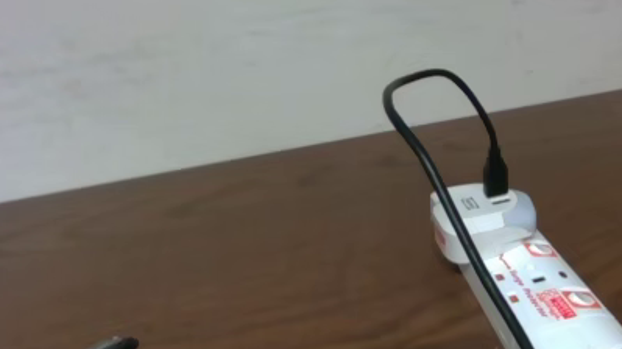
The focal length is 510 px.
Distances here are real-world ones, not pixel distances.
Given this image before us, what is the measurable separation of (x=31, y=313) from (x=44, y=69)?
0.27 m

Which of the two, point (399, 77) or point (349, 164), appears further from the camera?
point (399, 77)

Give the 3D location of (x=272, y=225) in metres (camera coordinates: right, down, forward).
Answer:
(-0.035, 0.048, 0.479)

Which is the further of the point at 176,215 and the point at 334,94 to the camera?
the point at 334,94

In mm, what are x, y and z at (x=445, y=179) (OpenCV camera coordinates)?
(134, 5, 493)

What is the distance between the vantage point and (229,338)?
0.35 m

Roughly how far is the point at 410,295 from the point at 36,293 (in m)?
0.32

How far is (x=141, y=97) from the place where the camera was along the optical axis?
0.59m

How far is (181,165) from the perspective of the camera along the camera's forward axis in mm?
631

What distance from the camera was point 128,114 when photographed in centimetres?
60.1

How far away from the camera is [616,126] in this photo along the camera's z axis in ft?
1.75

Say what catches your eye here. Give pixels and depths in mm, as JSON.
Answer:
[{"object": "power strip", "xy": [544, 303], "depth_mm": 289}]

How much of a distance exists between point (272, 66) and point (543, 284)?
391 mm

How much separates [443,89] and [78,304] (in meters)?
0.45

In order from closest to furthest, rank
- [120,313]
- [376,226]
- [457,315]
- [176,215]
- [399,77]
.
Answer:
1. [457,315]
2. [120,313]
3. [376,226]
4. [176,215]
5. [399,77]

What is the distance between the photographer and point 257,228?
1.568ft

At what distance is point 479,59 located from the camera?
23.50 inches

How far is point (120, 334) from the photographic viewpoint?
381mm
